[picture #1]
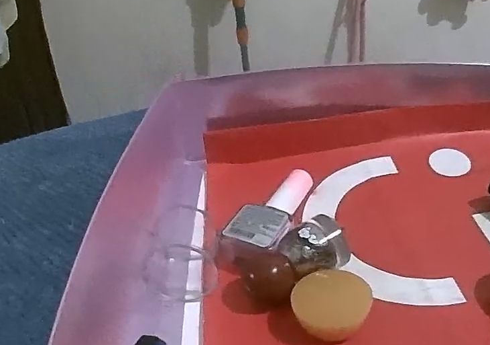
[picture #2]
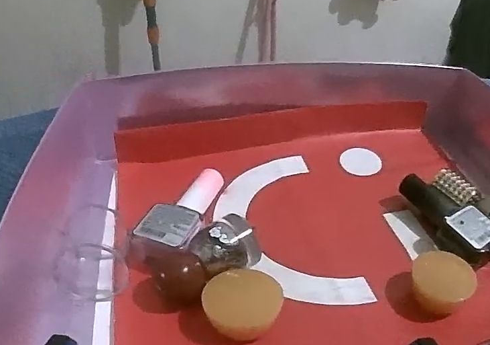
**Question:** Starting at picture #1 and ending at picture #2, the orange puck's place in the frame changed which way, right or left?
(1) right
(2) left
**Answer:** (2)

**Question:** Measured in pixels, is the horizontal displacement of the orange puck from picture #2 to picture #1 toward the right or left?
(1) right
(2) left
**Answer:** (1)

